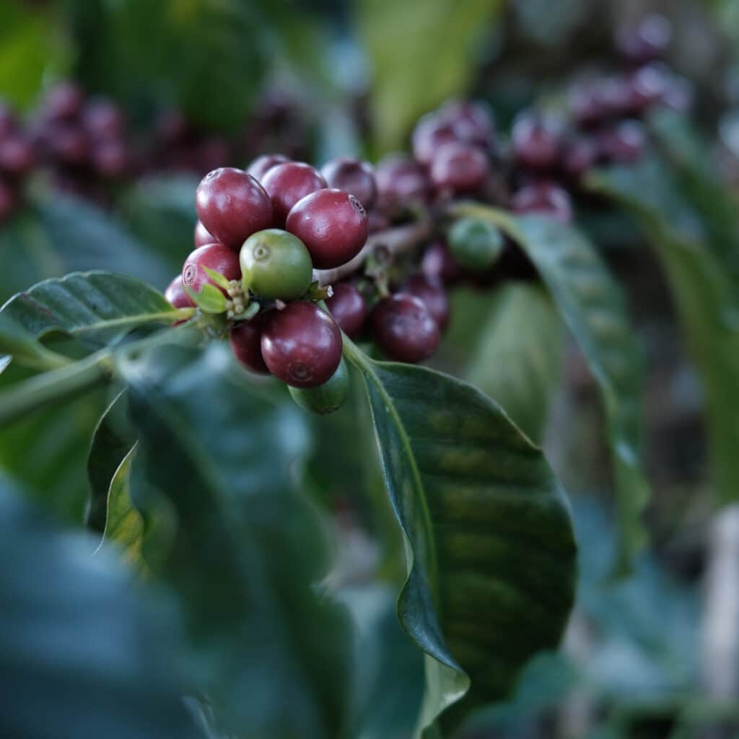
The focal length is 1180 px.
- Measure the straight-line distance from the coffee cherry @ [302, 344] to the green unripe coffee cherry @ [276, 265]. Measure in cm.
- 1.4 cm
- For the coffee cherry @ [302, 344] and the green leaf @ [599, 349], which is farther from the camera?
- the green leaf
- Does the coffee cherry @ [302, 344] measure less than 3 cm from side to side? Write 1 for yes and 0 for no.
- 1
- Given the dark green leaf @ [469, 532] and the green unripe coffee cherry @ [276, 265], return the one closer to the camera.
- the green unripe coffee cherry
